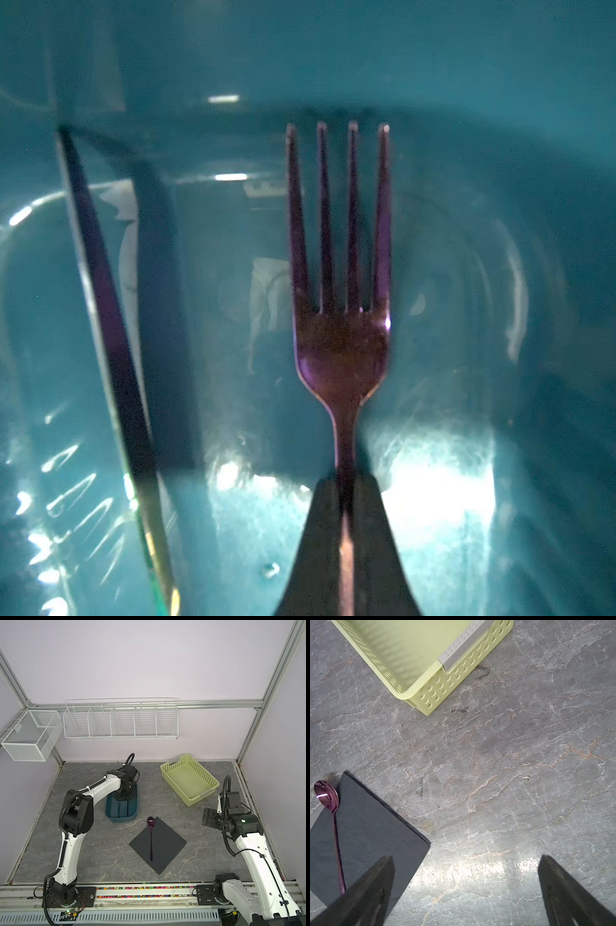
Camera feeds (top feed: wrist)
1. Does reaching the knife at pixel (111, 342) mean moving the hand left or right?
Left.
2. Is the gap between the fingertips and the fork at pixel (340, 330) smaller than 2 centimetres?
No.
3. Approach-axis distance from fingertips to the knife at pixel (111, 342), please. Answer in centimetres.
1 centimetre.
